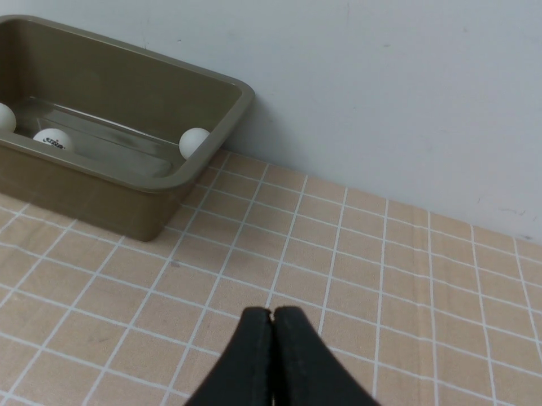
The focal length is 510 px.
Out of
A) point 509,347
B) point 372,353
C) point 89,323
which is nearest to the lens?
point 89,323

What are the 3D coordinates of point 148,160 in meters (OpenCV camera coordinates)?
(-0.135, -0.047, 0.564)

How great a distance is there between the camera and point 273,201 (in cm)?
55.3

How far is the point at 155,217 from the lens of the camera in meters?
0.44

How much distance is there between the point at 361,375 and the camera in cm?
39.9

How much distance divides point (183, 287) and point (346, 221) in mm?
204

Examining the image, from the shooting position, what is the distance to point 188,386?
36.1cm

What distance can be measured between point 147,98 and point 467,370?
43.0 cm

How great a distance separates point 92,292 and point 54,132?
202mm

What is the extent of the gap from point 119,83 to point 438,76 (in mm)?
345

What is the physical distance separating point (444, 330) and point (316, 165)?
239mm

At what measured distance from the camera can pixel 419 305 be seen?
0.47 m

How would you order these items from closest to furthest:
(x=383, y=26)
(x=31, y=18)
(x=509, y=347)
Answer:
(x=509, y=347) → (x=383, y=26) → (x=31, y=18)

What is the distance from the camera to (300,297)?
0.45 meters

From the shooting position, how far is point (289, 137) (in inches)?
23.38

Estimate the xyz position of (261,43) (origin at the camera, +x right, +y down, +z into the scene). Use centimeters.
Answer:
(-1.0, -16.7, 53.9)

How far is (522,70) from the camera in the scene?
49.2cm

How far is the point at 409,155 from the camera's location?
0.57m

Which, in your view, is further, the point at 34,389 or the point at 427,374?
the point at 427,374

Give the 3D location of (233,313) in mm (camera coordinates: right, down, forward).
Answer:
(-31, 91, 421)

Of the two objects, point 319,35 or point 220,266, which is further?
point 319,35

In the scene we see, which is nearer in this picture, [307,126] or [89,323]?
[89,323]
